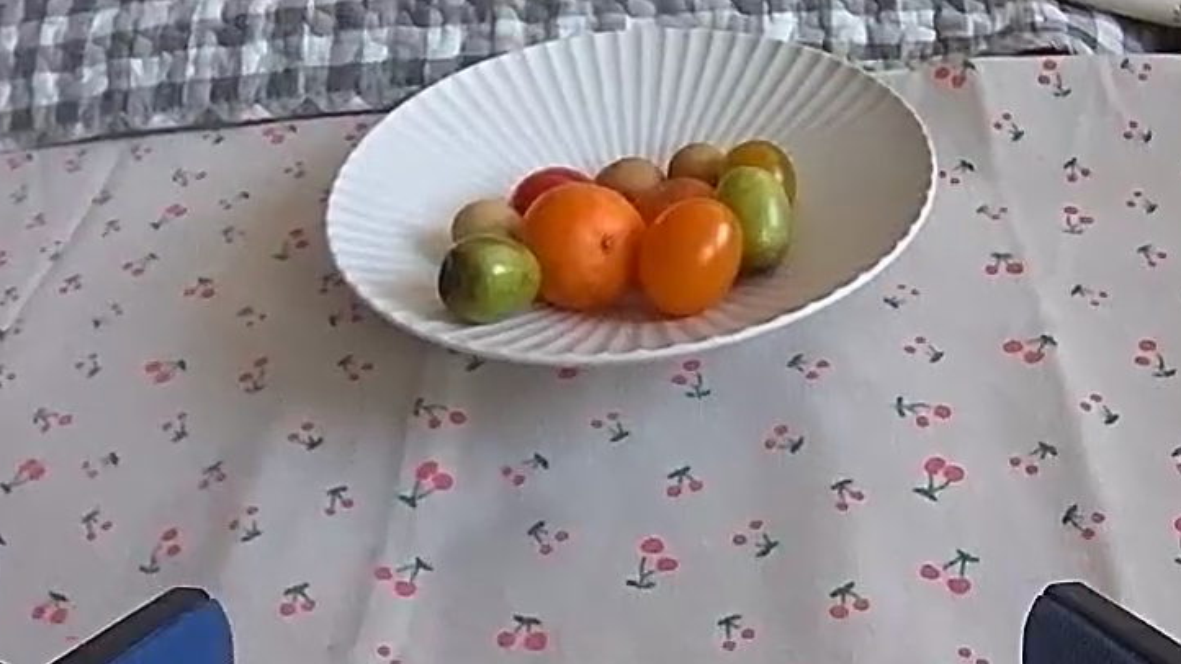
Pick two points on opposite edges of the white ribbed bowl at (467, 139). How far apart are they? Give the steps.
Actual size ≈ 21.9 cm
Edge pixels: (326, 219), (952, 169)
Apparent size = √((952 − 326)² + (219 − 169)²) = 628 px
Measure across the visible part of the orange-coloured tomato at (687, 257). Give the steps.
Actual size ≈ 3.3 cm
Edge pixels: (637, 257), (741, 257)
Apparent size = 741 − 637 = 104 px
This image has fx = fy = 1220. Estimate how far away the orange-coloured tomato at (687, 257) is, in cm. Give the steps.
Depth = focal length × actual size / apparent size = 1220 × 3.3 / 104 = 38.7 cm
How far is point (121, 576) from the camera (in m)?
0.351
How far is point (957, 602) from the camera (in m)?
0.313
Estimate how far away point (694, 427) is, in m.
0.381
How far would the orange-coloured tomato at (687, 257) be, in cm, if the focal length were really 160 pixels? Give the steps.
Depth = focal length × actual size / apparent size = 160 × 3.3 / 104 = 5.1 cm
